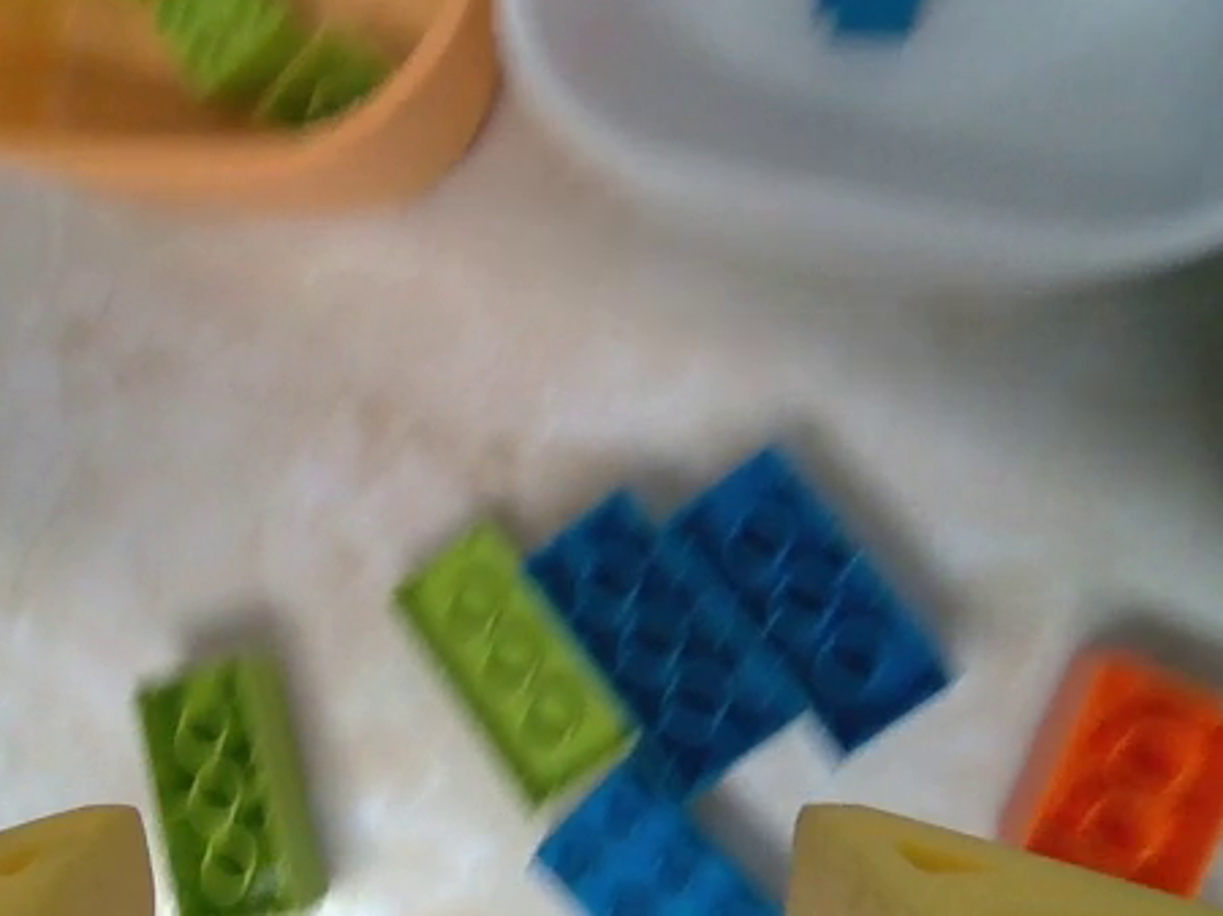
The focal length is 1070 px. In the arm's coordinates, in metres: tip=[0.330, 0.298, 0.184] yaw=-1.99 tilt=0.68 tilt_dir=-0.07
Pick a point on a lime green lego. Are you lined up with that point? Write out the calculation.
Lime green lego: pixel (550, 713)
Spot straight below the gripper: (646, 735)
Offset right in the image ≈ -0.023 m
Offset up in the image ≈ 0.004 m
Image right, in the arm's axes = (cos(yaw), sin(yaw)) = (cos(-1.99), sin(-1.99)) = (-0.407, -0.913)
Image up, in the arm's axes = (-sin(yaw), cos(yaw)) = (0.913, -0.407)
Move = offset right × image right + offset up × image up = -0.023 × (-0.407, -0.913) + 0.004 × (0.913, -0.407) = (0.013, 0.019) m
Target = tip + move = (0.330, 0.298) + (0.013, 0.019) = (0.343, 0.317) m
Length of the move = √(0.013² + 0.019²) = 0.023 m
Lined up (within 0.02 m)? 0.023 ≥ 0.02, so no
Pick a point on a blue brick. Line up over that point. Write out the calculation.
Blue brick: pixel (645, 604)
Spot straight below the gripper: (646, 735)
Offset right in the image ≈ 0.001 m
Offset up in the image ≈ 0.029 m
Image right, in the arm's axes = (cos(yaw), sin(yaw)) = (cos(-1.99), sin(-1.99)) = (-0.407, -0.913)
Image up, in the arm's axes = (-sin(yaw), cos(yaw)) = (0.913, -0.407)
Move = offset right × image right + offset up × image up = 0.001 × (-0.407, -0.913) + 0.029 × (0.913, -0.407) = (0.026, -0.013) m
Target = tip + move = (0.330, 0.298) + (0.026, -0.013) = (0.356, 0.285) m
Length of the move = √(0.026² + (-0.013)²) = 0.029 m
Lined up already (within 0.02 m)? 0.029 ≥ 0.02, so no
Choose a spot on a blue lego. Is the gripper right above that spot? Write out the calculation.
Blue lego: pixel (634, 862)
Spot straight below the gripper: (646, 735)
Offset right in the image ≈ -0.003 m
Offset up in the image ≈ -0.028 m
Image right, in the arm's axes = (cos(yaw), sin(yaw)) = (cos(-1.99), sin(-1.99)) = (-0.407, -0.913)
Image up, in the arm's axes = (-sin(yaw), cos(yaw)) = (0.913, -0.407)
Move = offset right × image right + offset up × image up = -0.003 × (-0.407, -0.913) + (-0.028) × (0.913, -0.407) = (-0.024, 0.014) m
Target = tip + move = (0.330, 0.298) + (-0.024, 0.014) = (0.306, 0.312) m
Length of the move = √((-0.024)² + 0.014²) = 0.028 m
Lined up (within 0.02 m)? 0.028 ≥ 0.02, so no
